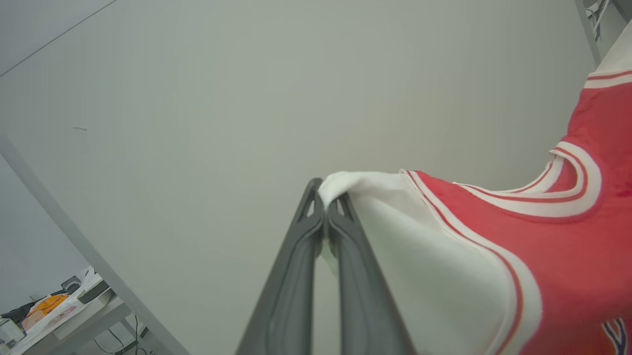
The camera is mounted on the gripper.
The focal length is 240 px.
### Depth of the surface at column 204, row 255 from the viewer?
From the lens, the surface at column 204, row 255 is about 0.471 m away.

### Camera-to-surface at column 223, row 104 range?
From the viewpoint of this photo, the surface at column 223, row 104 is 0.430 m away.

### Where along the depth axis is the surface at column 143, row 255, counting from the camera?
The distance between the camera and the surface at column 143, row 255 comes out to 0.462 m.

